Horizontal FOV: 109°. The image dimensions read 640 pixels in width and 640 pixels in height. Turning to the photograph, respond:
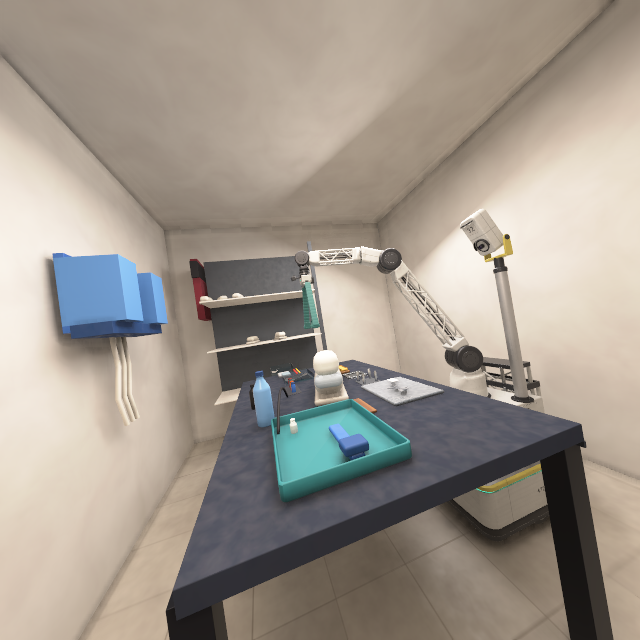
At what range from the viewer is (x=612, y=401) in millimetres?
1291

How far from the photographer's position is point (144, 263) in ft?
6.502

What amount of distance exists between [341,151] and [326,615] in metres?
2.657

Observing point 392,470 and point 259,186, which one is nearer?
point 392,470

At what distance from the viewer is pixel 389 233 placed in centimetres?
305.3

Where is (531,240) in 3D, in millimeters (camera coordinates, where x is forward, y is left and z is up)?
(1548, -1452, 546)

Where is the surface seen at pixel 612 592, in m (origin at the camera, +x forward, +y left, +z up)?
(0.811, -1.053, -0.981)

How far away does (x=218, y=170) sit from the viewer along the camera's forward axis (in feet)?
5.899

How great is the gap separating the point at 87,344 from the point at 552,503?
2.066 m

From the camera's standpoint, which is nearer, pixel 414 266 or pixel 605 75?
pixel 605 75

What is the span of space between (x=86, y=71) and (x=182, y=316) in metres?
1.948

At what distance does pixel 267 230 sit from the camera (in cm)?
287.9

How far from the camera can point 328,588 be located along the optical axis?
958 millimetres

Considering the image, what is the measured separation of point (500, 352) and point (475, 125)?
5.904ft

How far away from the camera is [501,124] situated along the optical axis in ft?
5.312

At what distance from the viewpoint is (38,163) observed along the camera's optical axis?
1.060 m

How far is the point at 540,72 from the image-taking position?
138.2 cm

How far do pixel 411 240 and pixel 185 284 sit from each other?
8.822 ft

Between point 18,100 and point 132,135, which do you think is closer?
point 18,100

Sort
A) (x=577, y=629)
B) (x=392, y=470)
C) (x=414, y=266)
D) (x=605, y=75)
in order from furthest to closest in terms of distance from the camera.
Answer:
1. (x=414, y=266)
2. (x=605, y=75)
3. (x=577, y=629)
4. (x=392, y=470)

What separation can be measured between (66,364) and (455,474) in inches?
62.69

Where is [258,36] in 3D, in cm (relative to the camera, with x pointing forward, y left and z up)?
(102.4, 28.0, 128.9)

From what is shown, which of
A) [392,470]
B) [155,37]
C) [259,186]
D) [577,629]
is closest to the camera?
[392,470]
